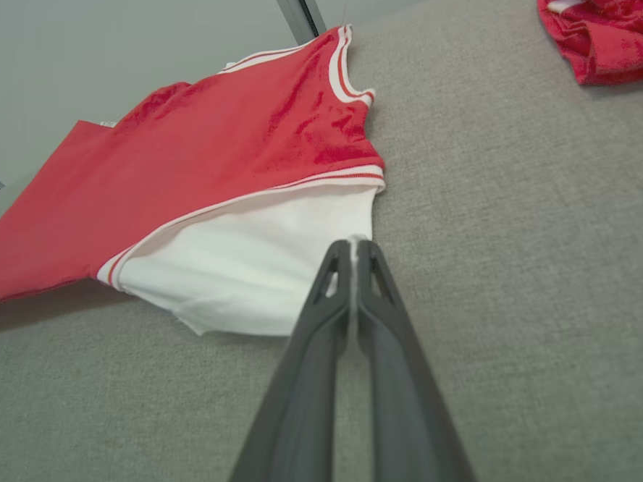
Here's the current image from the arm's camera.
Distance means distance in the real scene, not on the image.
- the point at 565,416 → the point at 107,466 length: 178 millimeters
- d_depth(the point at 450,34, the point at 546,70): 68 millimeters
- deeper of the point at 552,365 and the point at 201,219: the point at 201,219
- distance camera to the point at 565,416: 100 millimeters
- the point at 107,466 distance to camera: 157 millimeters
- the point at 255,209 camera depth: 179 millimeters
